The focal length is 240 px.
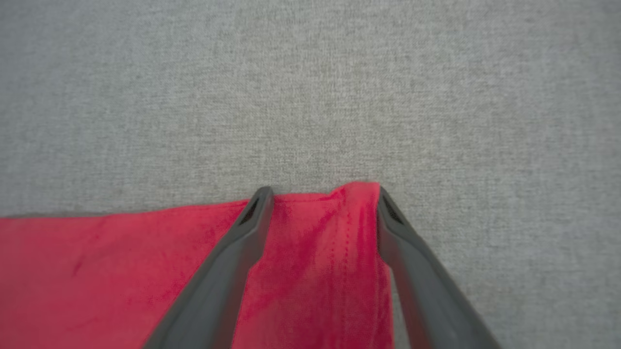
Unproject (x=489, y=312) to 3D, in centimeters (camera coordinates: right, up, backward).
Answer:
(7.2, -5.6, -9.3)

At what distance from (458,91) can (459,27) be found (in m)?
0.033

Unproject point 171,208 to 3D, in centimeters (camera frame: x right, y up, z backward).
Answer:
(-6.3, -1.6, -10.9)

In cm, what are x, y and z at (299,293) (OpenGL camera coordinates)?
(-0.4, -5.1, -10.1)

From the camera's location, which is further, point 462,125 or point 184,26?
point 184,26

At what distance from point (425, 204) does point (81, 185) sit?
0.163 m

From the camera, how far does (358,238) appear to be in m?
0.099

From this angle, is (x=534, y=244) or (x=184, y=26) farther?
(x=184, y=26)

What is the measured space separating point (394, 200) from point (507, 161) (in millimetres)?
51

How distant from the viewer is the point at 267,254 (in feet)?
0.342

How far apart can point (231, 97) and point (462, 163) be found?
0.108 meters

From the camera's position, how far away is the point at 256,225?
0.275 ft

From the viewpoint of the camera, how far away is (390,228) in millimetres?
81

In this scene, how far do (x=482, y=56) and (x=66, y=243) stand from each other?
0.216m

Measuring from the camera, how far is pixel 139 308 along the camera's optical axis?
0.104 metres

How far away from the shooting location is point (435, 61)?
4.31 inches

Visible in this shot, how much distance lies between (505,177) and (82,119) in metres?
0.205

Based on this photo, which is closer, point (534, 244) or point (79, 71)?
point (534, 244)

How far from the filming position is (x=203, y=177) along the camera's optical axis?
0.110 meters

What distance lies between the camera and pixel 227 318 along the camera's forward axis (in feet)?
0.205

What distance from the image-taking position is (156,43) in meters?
0.125
